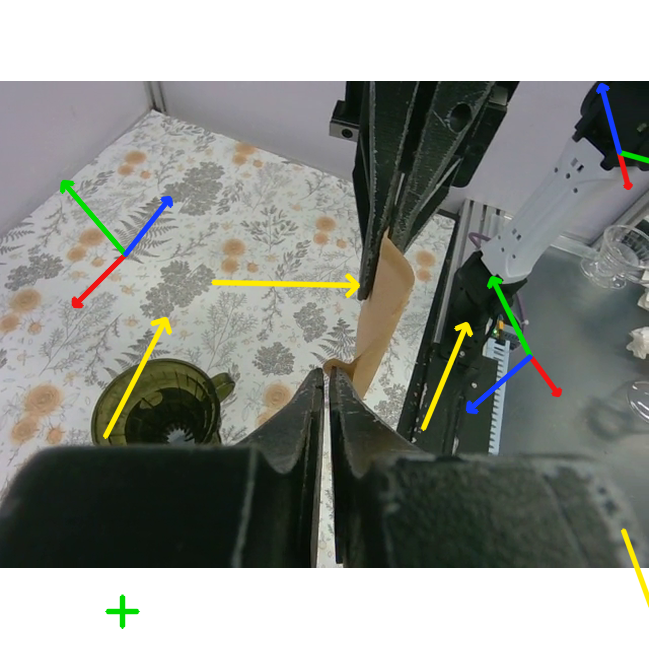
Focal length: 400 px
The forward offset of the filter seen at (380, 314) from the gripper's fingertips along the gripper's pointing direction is 1.1 inches.
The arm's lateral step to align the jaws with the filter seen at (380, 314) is 0.9 inches right.
